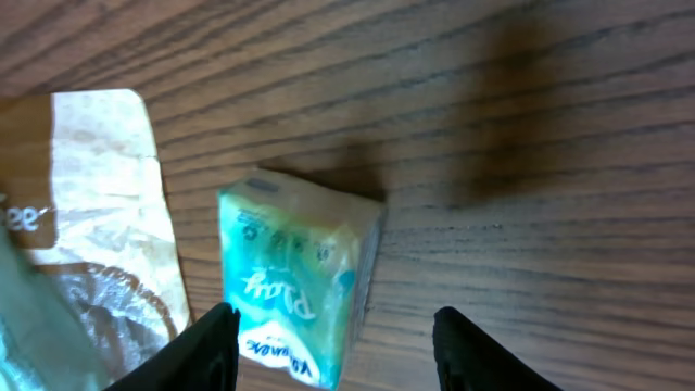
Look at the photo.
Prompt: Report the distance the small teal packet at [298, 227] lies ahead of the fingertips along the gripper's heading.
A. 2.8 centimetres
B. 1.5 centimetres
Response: B

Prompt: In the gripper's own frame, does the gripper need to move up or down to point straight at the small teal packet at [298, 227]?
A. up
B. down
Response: A

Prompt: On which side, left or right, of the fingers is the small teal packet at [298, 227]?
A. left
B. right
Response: A

